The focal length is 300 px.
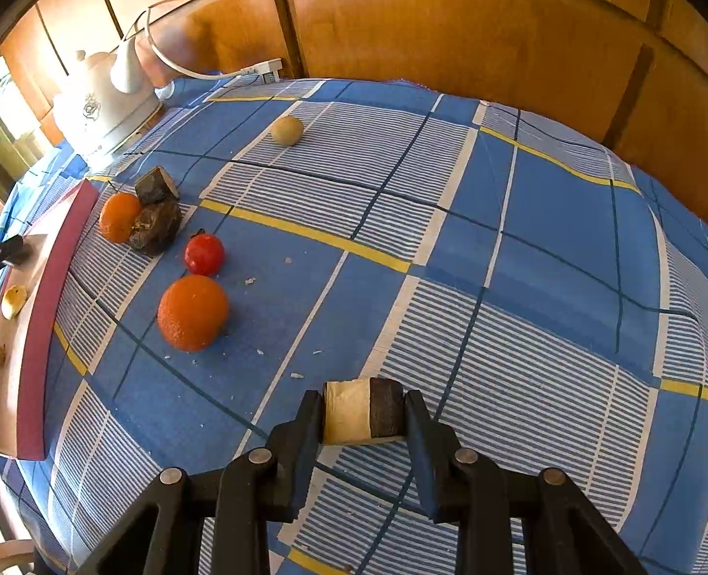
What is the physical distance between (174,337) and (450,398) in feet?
0.44

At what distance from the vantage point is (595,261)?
15.0 centimetres

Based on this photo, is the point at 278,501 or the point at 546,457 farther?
the point at 546,457

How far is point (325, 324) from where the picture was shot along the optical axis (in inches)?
5.89

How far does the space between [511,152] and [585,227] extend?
3.29 inches

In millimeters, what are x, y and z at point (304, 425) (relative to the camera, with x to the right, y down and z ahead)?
(-16, 44, 89)

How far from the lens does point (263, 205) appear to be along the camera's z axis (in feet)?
0.64

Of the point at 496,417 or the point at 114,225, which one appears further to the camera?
the point at 114,225

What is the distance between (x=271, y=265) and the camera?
17.0cm

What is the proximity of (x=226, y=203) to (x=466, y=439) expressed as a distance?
0.695 ft

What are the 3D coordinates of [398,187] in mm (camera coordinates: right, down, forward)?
(29, -66, 189)

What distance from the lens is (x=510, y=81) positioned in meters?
0.23

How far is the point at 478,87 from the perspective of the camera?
0.827 feet

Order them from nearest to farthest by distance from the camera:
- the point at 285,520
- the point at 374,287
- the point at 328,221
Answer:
the point at 285,520, the point at 374,287, the point at 328,221

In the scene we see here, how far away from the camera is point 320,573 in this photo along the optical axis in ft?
0.29

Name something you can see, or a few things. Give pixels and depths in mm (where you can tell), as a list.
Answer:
- pale round fruit (286,129): 215 mm
- tray (35,319)
- red tomato (204,254): 159 mm

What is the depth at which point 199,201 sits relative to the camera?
0.21 meters

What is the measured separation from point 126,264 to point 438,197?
0.23 meters
